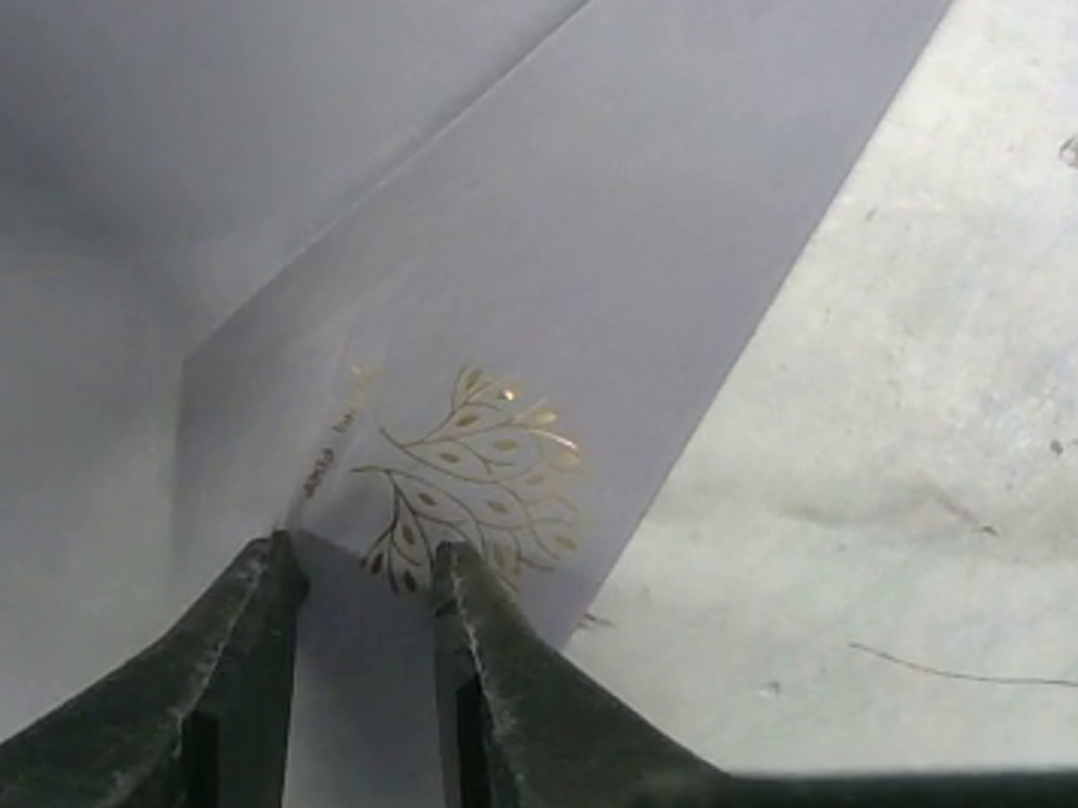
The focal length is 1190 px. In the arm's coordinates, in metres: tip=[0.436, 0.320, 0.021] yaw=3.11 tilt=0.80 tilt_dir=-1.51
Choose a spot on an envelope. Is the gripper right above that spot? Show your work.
Envelope: at (398, 77)
Spot straight below the gripper: (369, 566)
Gap right in the picture ≈ 0.005 m
Gap up in the picture ≈ 0.061 m
Picture right, in the arm's axes = (cos(yaw), sin(yaw)) = (cos(3.11), sin(3.11)) = (-1.000, 0.032)
Picture up, in the arm's axes = (-sin(yaw), cos(yaw)) = (-0.032, -1.000)
Move = gap right × picture right + gap up × picture up = 0.005 × (-1.000, 0.032) + 0.061 × (-0.032, -1.000) = (-0.007, -0.061) m
Target = tip + move = (0.436, 0.320) + (-0.007, -0.061) = (0.429, 0.259) m
Distance to move = √((-0.007)² + (-0.061)²) = 0.061 m
Lined up (within 0.02 m)? 0.061 ≥ 0.02, so no
